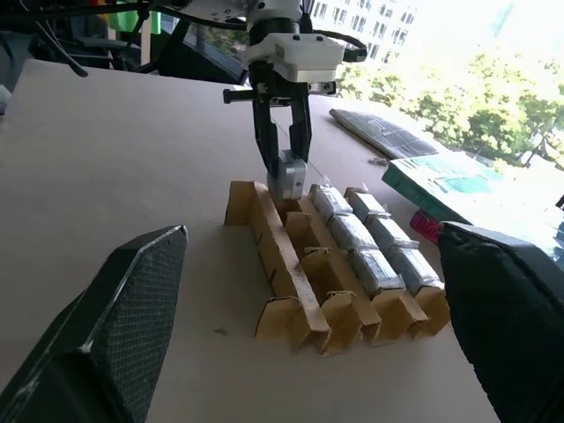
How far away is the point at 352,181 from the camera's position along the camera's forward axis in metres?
0.497

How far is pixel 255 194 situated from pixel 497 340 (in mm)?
274

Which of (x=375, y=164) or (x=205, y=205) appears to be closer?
(x=205, y=205)

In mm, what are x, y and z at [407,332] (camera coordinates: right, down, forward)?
(99, 92, 267)

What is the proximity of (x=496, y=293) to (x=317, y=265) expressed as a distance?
0.700 feet

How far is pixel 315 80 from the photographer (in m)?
0.253

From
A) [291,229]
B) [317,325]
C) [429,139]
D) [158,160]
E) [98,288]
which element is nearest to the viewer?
[98,288]

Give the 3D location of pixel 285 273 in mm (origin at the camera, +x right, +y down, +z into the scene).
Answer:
(6, 46, 263)

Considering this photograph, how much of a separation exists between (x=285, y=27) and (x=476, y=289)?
260 mm

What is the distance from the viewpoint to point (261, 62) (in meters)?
0.277

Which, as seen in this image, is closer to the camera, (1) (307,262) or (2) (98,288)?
(2) (98,288)

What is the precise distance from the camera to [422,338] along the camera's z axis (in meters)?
0.300

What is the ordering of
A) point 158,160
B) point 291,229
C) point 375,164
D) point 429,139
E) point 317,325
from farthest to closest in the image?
1. point 429,139
2. point 375,164
3. point 158,160
4. point 291,229
5. point 317,325

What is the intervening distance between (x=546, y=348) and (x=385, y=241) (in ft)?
0.828

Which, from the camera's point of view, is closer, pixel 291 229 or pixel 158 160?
pixel 291 229

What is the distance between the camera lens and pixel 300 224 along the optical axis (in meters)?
0.311

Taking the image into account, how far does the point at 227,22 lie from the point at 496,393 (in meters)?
0.323

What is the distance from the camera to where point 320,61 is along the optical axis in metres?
0.246

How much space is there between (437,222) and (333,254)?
0.177 m

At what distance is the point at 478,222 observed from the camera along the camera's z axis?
36.8 cm

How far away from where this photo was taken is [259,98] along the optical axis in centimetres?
28.9

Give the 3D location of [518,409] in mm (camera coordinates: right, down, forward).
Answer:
(45, 37, 65)

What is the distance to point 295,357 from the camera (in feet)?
0.827
